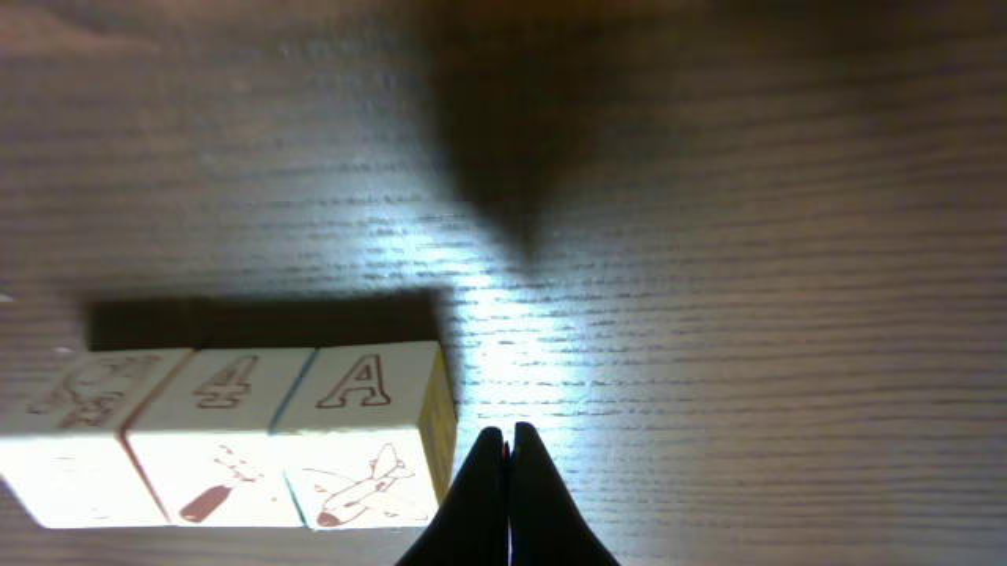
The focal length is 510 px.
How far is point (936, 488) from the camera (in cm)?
13.9
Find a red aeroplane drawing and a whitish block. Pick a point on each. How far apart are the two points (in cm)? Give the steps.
Red aeroplane drawing: pixel (354, 497), depth: about 10.7 cm
Whitish block: pixel (71, 474), depth: about 10.6 cm
Gap in the image plane: about 5.9 cm
Depth gap = 10.7 - 10.6 = 0.1 cm
Straight-line distance = sqrt(gap in the image plane^2 + depth gap^2) = sqrt(5.9^2 + 0.1^2) = 5.9 cm
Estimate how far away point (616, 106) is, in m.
0.096
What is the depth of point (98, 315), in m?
0.123
